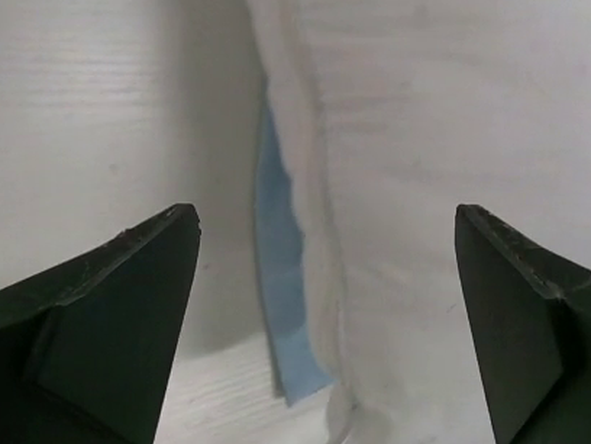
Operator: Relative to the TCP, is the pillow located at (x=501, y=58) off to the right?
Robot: Yes.
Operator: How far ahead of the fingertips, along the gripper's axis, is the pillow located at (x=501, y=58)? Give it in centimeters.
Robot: About 9.8 cm.
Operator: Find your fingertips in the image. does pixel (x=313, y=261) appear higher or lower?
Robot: Lower.
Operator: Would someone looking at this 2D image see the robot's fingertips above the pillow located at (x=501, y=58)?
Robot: No.
